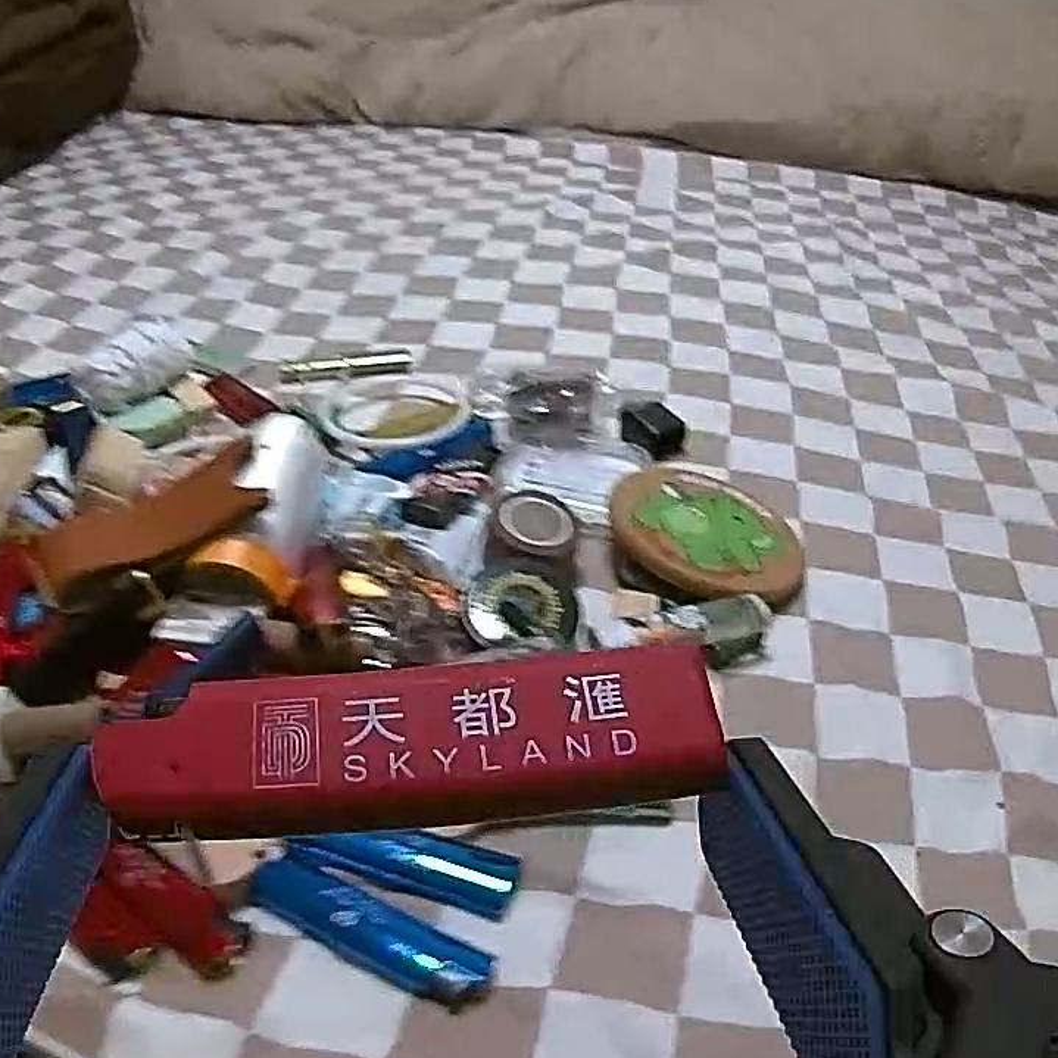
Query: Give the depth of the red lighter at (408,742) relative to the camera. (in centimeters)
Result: roughly 10.7cm
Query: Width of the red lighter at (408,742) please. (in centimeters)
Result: roughly 2.0cm
